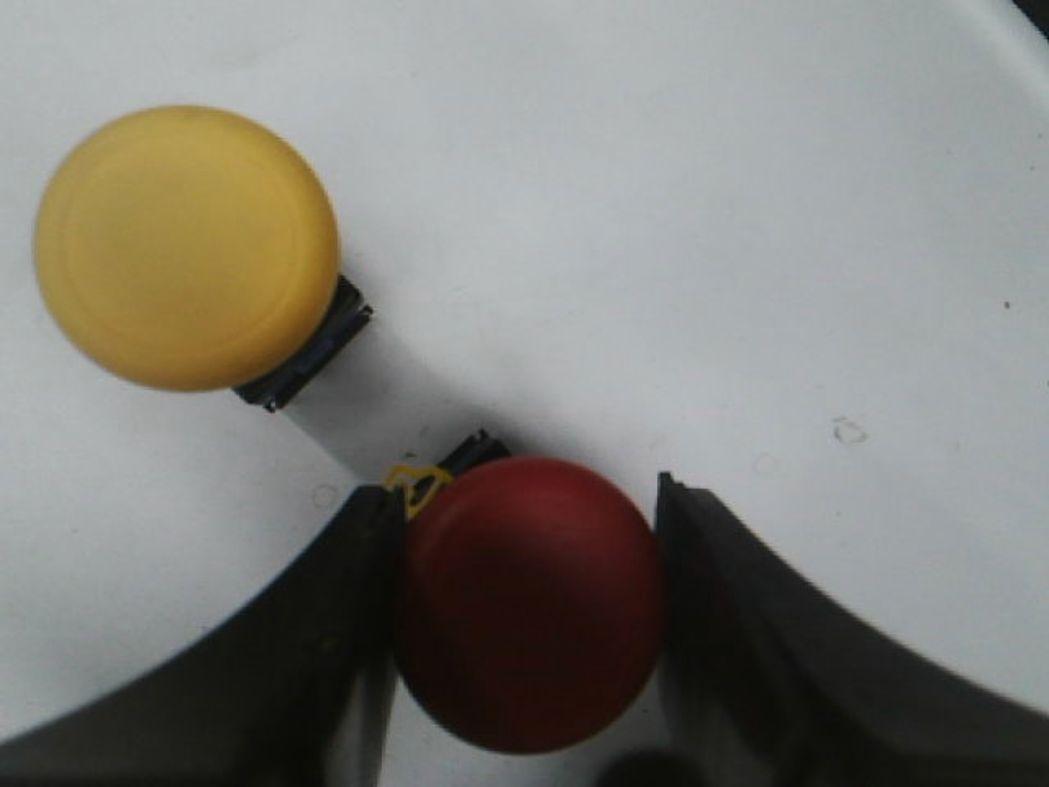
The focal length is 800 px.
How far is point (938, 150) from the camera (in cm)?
21.5
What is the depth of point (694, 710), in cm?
10.2
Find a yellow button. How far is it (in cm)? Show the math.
Location: (187, 236)
Edge pixels: (186, 107), (186, 389)
Size in pixels = 389 - 107 = 282 px
True size: about 3.8 cm
Distance = focal length * true size / size in pixels = 800 * 3.8 / 282 = 10.8 cm
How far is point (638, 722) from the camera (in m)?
0.19
